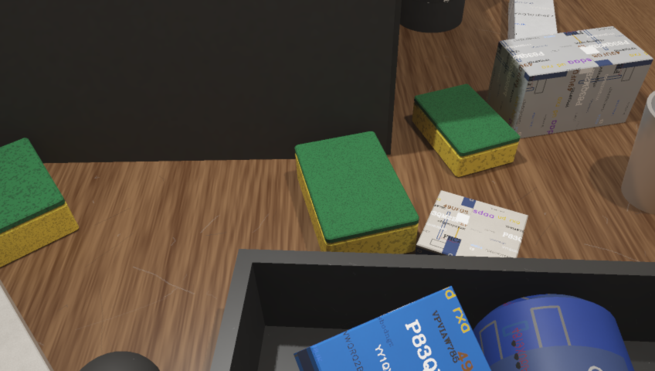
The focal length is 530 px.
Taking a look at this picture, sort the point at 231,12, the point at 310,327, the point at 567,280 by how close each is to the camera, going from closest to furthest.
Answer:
the point at 567,280 < the point at 310,327 < the point at 231,12

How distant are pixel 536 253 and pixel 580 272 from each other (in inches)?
4.18

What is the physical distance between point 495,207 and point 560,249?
0.271ft

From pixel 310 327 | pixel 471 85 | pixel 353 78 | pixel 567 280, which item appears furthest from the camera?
pixel 471 85

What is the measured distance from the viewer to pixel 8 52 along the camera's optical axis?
1.408 feet

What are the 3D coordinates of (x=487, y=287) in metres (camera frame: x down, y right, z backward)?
(0.063, 0.099, -0.326)

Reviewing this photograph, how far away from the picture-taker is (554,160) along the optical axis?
49.4 cm

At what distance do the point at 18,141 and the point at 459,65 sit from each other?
0.466 meters

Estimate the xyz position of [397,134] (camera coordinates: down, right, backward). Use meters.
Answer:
(-0.050, 0.070, -0.528)

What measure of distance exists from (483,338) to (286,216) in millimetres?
205

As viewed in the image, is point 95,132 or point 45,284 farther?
point 95,132

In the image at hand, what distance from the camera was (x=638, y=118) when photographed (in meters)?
0.536

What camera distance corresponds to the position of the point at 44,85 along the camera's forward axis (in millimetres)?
450

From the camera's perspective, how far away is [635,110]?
54.6 centimetres

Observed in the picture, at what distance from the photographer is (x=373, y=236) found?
393mm

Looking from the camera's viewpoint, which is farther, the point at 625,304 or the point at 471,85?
the point at 471,85

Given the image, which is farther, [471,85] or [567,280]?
[471,85]

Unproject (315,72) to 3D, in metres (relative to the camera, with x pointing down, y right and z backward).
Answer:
(-0.094, -0.010, -0.440)

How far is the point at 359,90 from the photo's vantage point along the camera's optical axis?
451mm

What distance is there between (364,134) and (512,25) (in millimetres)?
285

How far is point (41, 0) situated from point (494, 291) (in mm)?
385

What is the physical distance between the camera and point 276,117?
1.550ft

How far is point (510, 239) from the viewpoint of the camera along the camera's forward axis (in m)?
0.357
